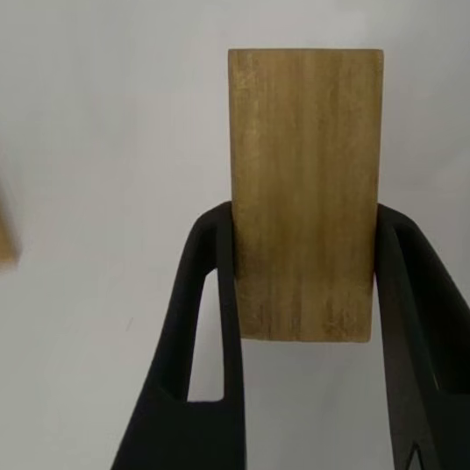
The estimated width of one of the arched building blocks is 0.03 meters.
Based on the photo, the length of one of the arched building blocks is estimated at 0.06 meters.
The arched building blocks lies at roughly 0.11 meters from the camera.
